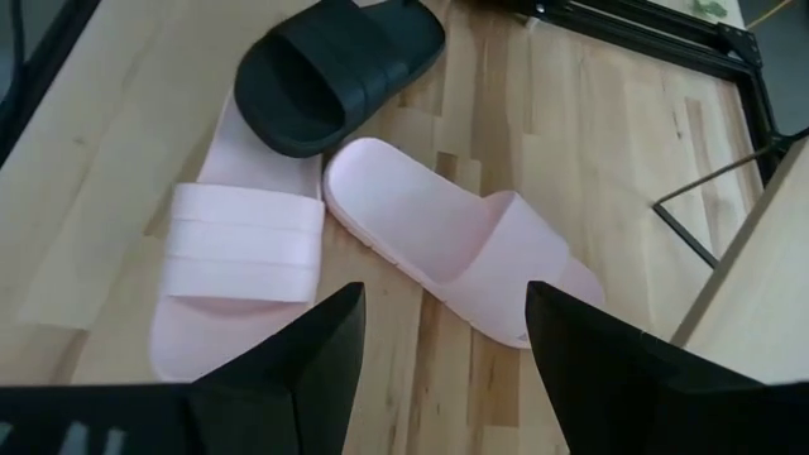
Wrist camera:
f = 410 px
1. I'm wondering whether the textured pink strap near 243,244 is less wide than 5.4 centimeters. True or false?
false
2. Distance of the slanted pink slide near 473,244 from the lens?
30.3 centimeters
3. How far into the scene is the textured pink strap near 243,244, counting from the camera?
26.3 centimeters
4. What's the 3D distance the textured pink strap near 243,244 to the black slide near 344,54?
15.7 centimeters
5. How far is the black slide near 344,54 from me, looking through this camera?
30.6 centimeters
